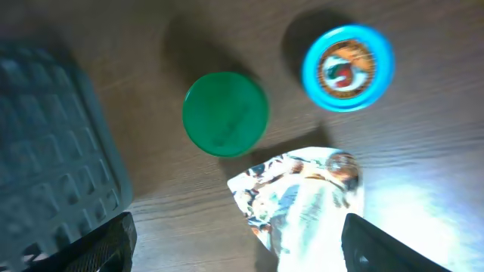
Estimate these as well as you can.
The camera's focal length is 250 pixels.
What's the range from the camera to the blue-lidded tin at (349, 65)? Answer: 21.1 cm
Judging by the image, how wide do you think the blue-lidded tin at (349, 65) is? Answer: 7.5 cm
